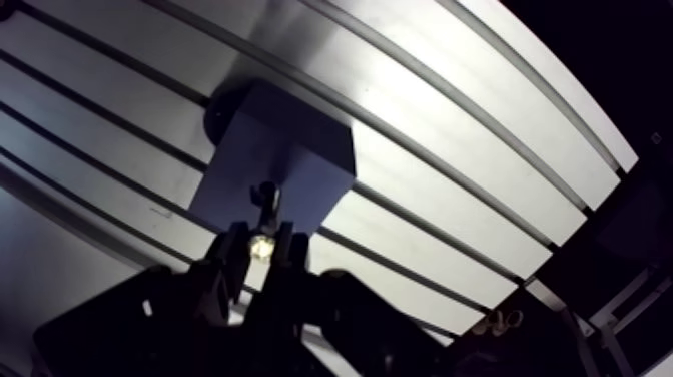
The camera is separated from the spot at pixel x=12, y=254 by 13.0 inches.
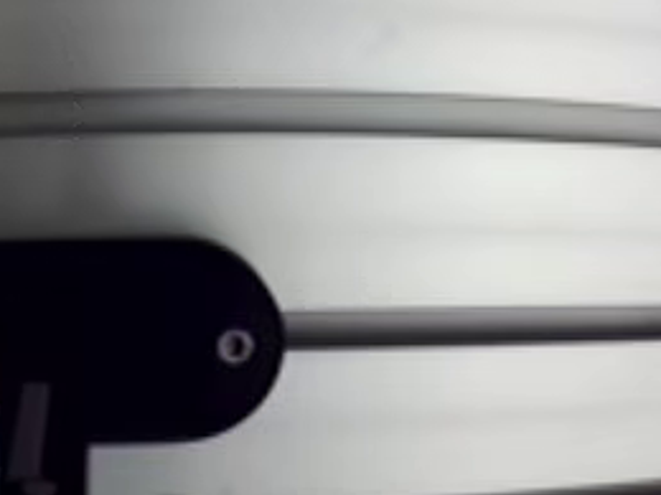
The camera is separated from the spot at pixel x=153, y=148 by 8.2 inches.
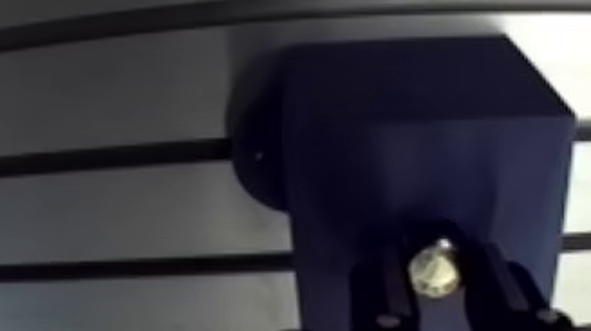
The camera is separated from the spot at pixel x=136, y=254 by 10.6 inches.
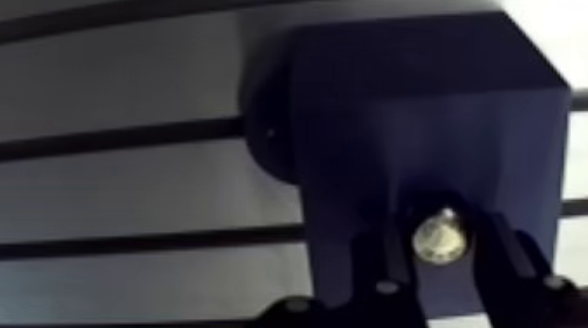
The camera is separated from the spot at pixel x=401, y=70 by 7.2 inches.
